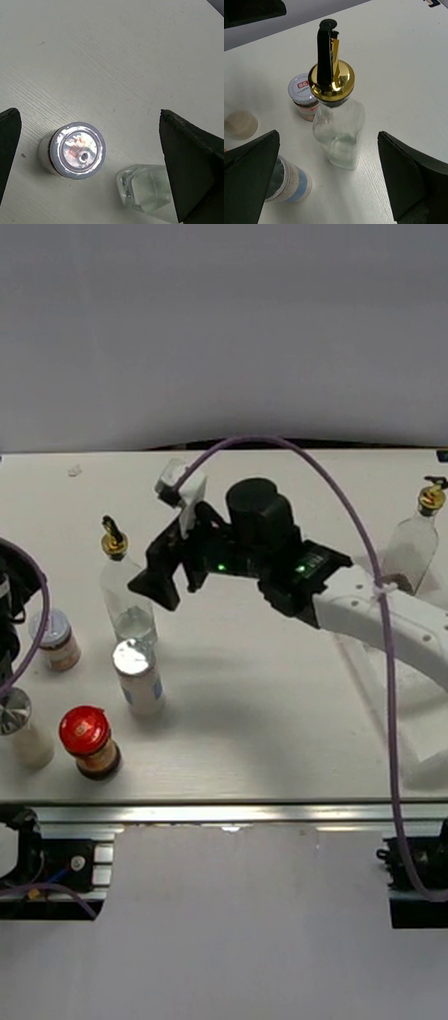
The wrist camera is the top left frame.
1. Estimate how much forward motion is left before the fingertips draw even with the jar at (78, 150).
0.034 metres.
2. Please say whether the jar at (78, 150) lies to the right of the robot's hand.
no
